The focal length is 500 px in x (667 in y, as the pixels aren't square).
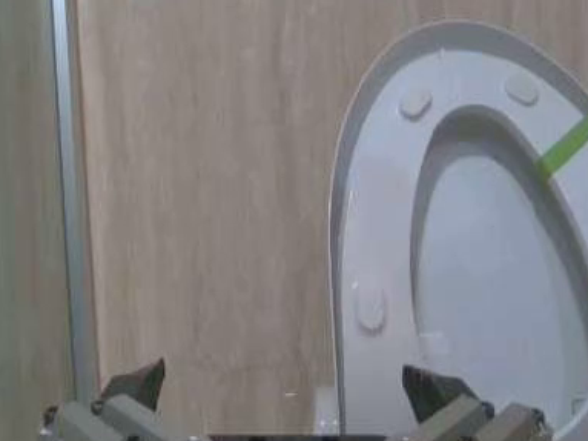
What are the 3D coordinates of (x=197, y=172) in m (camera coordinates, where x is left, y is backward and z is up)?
(0.172, -0.856, 0.062)

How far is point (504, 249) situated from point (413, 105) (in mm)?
169

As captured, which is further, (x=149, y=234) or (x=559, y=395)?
(x=149, y=234)

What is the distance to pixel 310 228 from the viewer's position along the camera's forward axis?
852 mm

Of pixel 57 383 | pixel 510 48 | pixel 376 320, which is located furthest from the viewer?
pixel 57 383

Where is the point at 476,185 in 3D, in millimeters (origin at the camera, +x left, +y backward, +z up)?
(-218, -616, 32)

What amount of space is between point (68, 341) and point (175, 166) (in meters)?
0.29

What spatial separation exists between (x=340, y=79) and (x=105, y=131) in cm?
41.6

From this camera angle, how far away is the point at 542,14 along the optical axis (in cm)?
87.1

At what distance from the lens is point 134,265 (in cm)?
84.2

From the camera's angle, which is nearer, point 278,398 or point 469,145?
point 469,145

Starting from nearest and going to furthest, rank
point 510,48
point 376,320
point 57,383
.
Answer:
point 376,320 → point 510,48 → point 57,383

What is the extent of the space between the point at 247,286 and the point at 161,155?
22.7cm

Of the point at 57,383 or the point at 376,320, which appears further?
the point at 57,383

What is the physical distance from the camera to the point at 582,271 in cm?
58.3

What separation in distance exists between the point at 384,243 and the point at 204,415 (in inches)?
16.84

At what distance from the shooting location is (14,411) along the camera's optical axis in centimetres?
73.3

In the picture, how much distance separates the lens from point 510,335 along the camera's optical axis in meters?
0.60

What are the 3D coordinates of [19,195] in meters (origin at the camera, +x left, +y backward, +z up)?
(0.427, -0.743, 0.028)

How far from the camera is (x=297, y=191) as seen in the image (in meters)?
0.85

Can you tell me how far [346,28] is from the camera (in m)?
0.87

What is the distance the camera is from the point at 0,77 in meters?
0.70

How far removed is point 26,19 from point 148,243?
1.096ft
